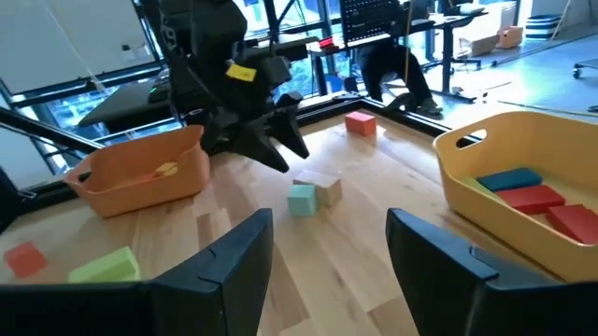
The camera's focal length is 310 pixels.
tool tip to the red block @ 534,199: 12in
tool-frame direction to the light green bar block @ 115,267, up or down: down
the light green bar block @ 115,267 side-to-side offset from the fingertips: left 8in
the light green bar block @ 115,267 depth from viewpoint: 13in
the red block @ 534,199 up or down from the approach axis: down
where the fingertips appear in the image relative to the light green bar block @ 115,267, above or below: above
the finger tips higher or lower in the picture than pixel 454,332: higher
